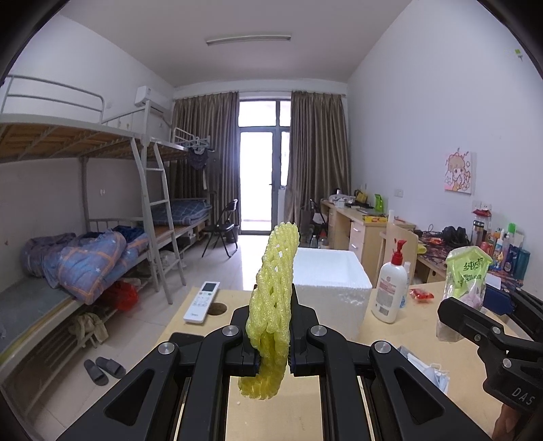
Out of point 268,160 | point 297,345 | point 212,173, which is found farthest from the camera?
point 268,160

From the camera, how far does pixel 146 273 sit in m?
1.950

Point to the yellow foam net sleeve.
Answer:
(273, 305)

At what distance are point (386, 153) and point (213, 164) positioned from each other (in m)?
2.652

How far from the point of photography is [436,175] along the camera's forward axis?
1258 millimetres

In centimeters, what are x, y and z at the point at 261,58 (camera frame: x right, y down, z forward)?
(-18.8, -284.5, 243.5)

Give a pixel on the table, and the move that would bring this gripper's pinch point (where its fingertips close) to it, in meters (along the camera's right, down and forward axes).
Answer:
(207, 325), offset (-0.147, 0.165, 0.294)

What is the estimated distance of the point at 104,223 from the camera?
5.938 feet

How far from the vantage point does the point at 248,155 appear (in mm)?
3615

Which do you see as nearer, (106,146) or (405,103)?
(106,146)

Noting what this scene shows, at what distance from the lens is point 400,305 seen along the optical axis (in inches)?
18.72

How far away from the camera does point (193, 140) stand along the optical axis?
2.564 metres

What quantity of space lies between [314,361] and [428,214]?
1.899 meters

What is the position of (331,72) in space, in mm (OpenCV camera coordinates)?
(1046, -2913, 2764)

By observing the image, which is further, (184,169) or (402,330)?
(184,169)

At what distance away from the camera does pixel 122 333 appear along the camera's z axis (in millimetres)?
1143

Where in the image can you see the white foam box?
[331,282]

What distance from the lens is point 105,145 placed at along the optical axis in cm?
129.8

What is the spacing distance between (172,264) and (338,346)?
6.597ft

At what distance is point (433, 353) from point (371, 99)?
3.100 metres
